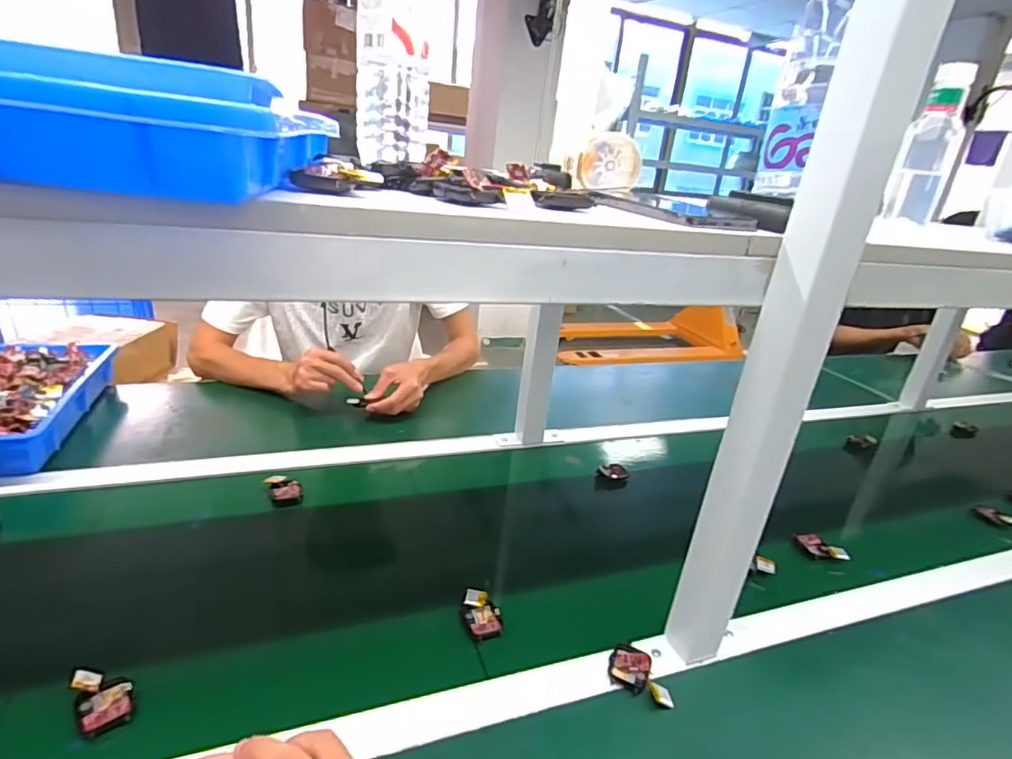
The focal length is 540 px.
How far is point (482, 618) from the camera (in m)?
0.571
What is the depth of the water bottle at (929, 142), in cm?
76.6
